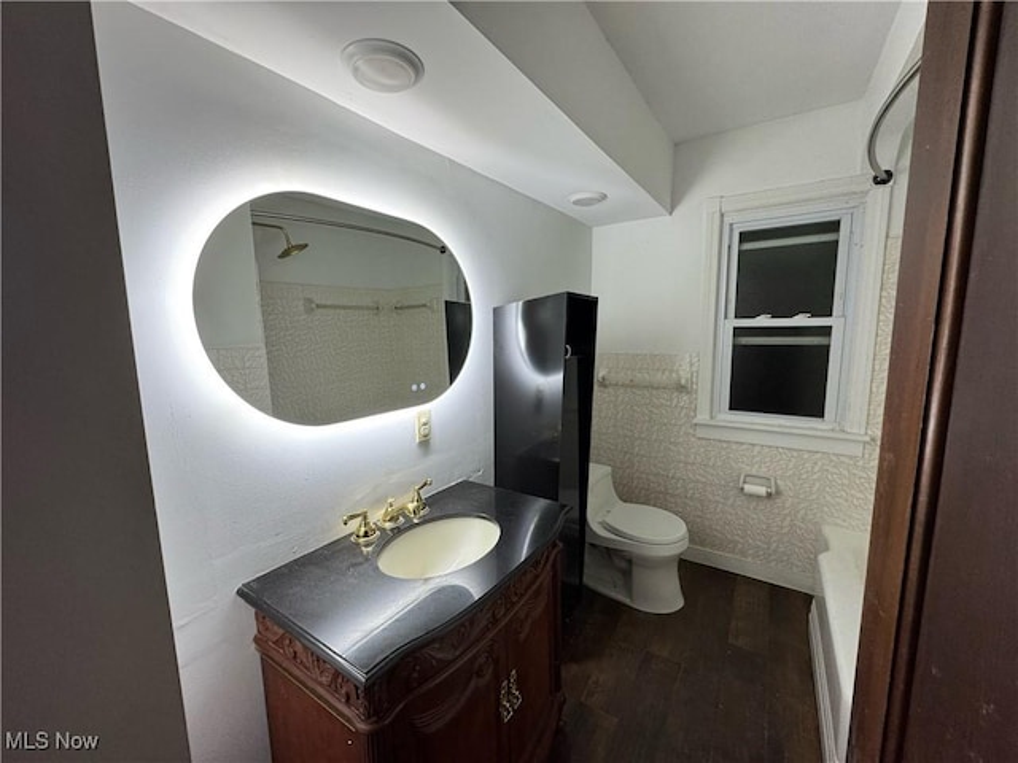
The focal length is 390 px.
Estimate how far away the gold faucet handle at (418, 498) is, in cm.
136.7
